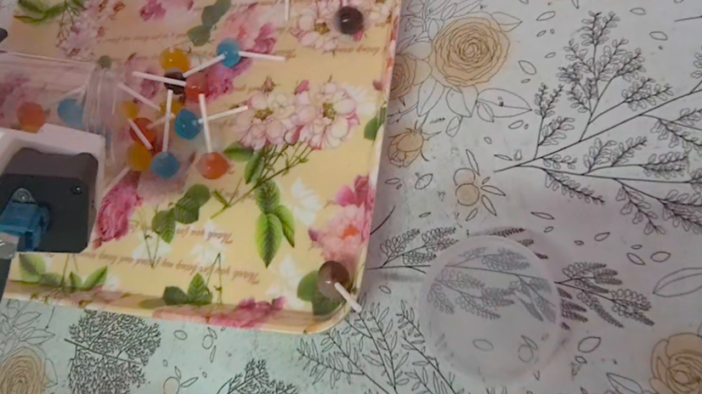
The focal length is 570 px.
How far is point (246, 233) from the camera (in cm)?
28.9
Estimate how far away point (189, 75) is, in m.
0.344
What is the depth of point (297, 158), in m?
0.295
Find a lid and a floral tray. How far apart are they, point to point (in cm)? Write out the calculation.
Lid: at (489, 312), depth ≈ 23.7 cm
Floral tray: at (212, 251), depth ≈ 29.2 cm
Difference in the image plane ≈ 12.9 cm
Depth difference = 29.2 − 23.7 = 5.5 cm
Total distance = √(difference in the image plane² + depth difference²) = √(12.9² + 5.5²) = 14.0 cm
